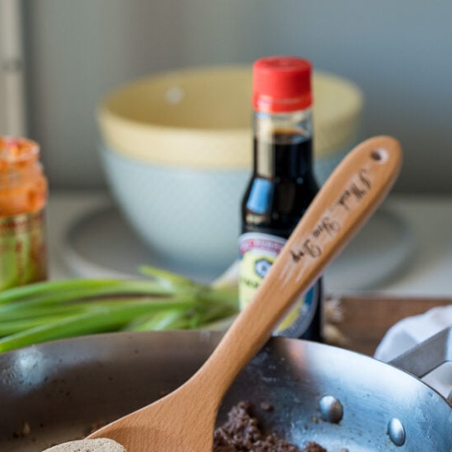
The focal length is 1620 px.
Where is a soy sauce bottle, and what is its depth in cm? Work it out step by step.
Location: (278, 184)
Edges: (278, 56), (278, 333)
Span in pixels = 333 - 56 = 277 px
Real span ~ 16.5 cm
Distance from the camera = focal length * real span / span in pixels = 1620 * 16.5 / 277 = 96.5 cm
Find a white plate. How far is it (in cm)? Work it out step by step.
Location: (128, 252)
Edges: (66, 247), (410, 257)
Span in pixels = sqrt((410 - 66)**2 + (257 - 247)**2) = 344 px
Real span ~ 31.2 cm
Distance from the camera = focal length * real span / span in pixels = 1620 * 31.2 / 344 = 146.9 cm
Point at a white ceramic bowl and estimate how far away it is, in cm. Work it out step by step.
Location: (202, 155)
Edges: (112, 190), (359, 93)
Span in pixels = sqrt((359 - 112)**2 + (190 - 93)**2) = 265 px
Real span ~ 22.4 cm
Distance from the camera = focal length * real span / span in pixels = 1620 * 22.4 / 265 = 136.9 cm
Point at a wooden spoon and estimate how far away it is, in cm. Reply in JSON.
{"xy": [249, 331], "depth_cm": 87.7}
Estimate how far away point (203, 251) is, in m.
1.371
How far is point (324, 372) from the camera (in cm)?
88.8
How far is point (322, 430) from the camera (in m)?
0.899
